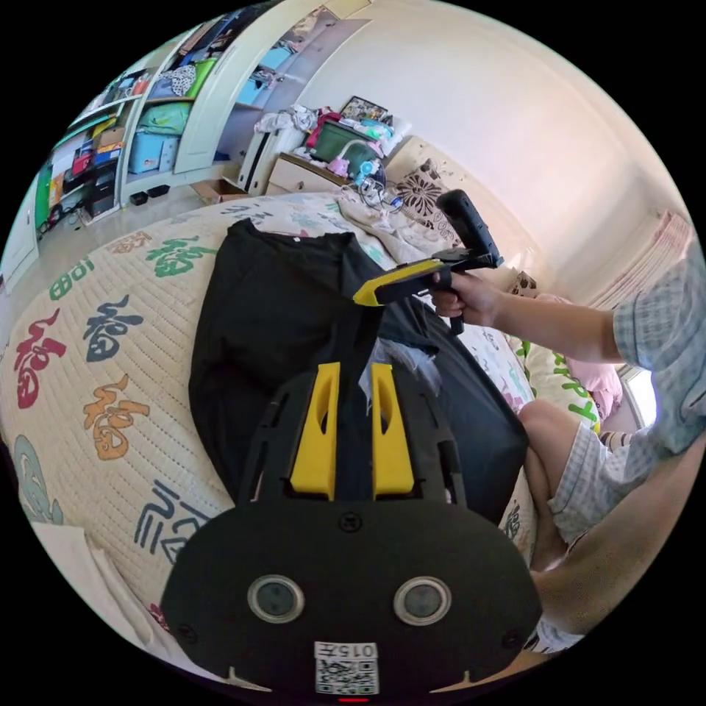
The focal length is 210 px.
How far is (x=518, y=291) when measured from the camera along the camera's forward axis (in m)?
1.305

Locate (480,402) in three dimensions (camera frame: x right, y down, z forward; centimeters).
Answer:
(25.3, 8.6, 37.1)

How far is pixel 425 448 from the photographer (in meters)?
0.071

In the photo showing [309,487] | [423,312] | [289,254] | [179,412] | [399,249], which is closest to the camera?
[309,487]

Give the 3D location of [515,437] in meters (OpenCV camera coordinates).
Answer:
(0.365, 0.176, 0.368)

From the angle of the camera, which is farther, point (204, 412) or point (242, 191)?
point (242, 191)

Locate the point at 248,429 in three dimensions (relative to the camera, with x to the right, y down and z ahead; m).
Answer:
(-0.090, 0.057, 0.151)

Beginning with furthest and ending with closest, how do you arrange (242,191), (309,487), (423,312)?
(242,191) → (423,312) → (309,487)

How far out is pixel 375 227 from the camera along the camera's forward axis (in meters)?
0.600

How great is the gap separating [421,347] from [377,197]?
3.477 ft

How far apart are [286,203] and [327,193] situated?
0.377m

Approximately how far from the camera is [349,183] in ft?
3.206

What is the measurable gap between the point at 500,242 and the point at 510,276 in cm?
30.3

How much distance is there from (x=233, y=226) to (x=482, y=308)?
0.420 m

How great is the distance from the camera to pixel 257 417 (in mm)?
162

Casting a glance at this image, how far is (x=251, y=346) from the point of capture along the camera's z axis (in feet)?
0.636

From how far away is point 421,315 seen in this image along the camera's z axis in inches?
16.47

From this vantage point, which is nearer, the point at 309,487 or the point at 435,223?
the point at 309,487

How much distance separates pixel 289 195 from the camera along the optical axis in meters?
0.535

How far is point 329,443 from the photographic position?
7.5 centimetres

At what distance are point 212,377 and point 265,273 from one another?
0.176 m

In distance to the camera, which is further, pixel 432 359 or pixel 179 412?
pixel 432 359

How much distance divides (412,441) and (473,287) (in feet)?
0.759
